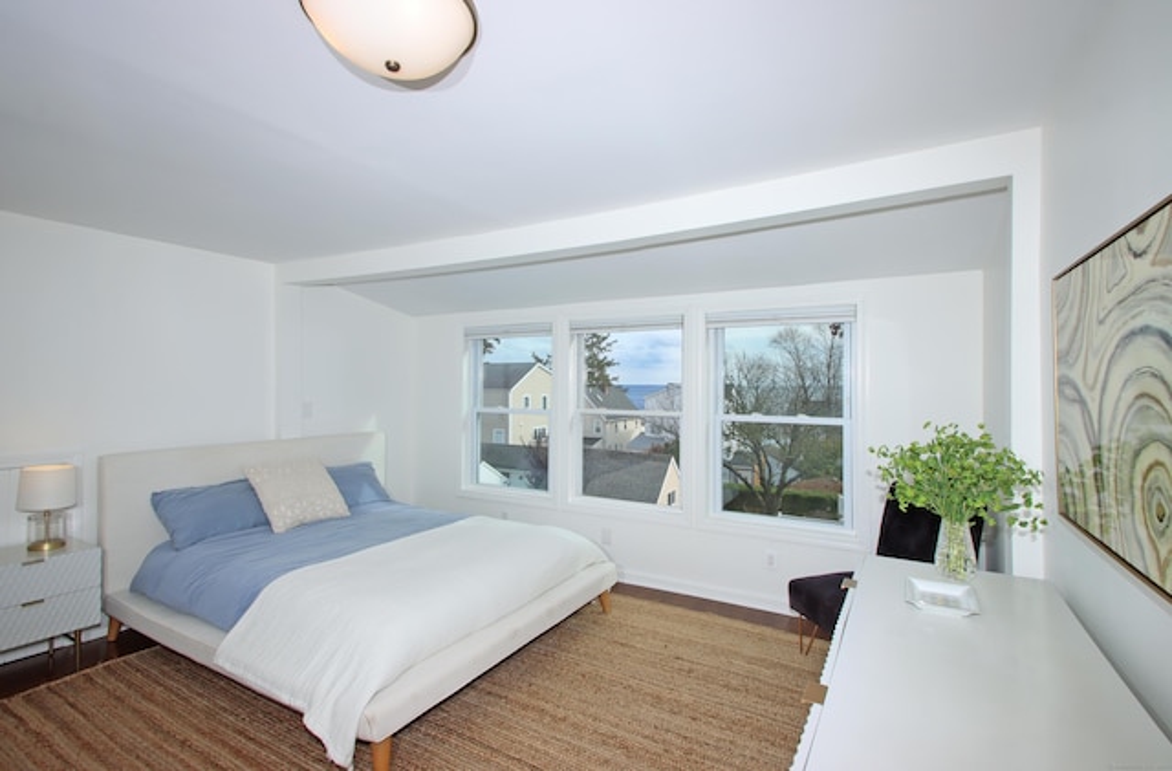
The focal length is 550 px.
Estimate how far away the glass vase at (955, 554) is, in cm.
184.7
